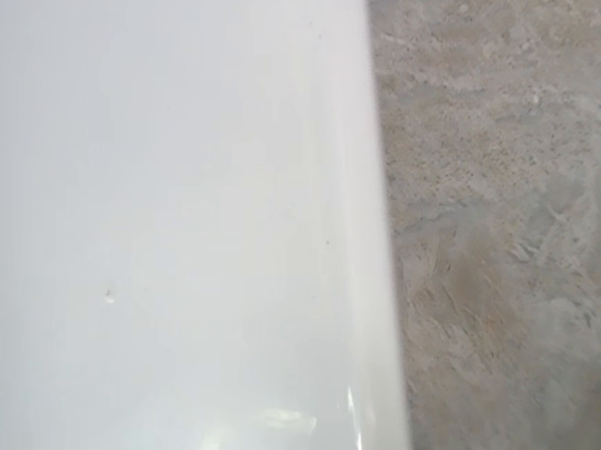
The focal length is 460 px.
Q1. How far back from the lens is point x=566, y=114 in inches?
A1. I'd say 4.7 inches.

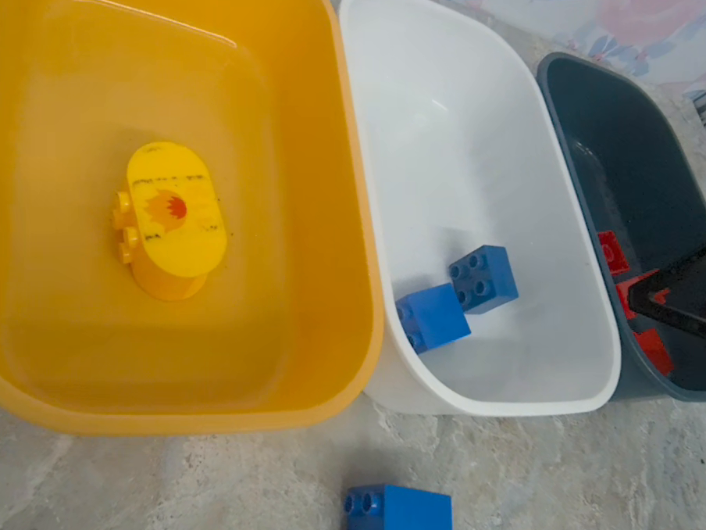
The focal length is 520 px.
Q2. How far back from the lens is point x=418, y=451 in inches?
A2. I'd say 11.6 inches.

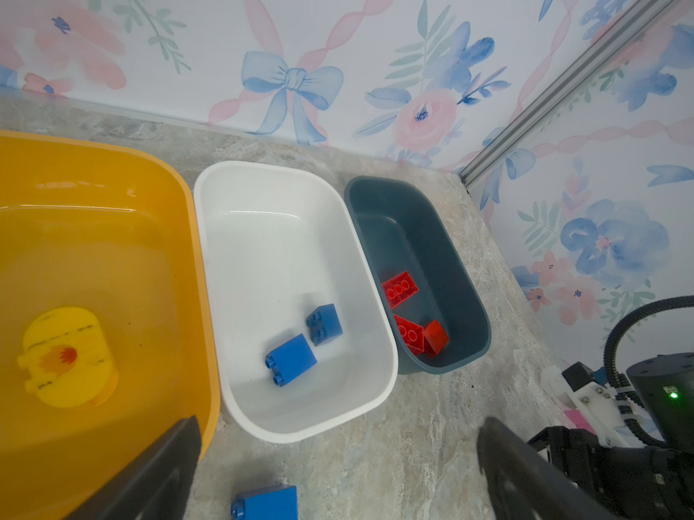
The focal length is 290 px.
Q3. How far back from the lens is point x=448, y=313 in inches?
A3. I'd say 16.5 inches.

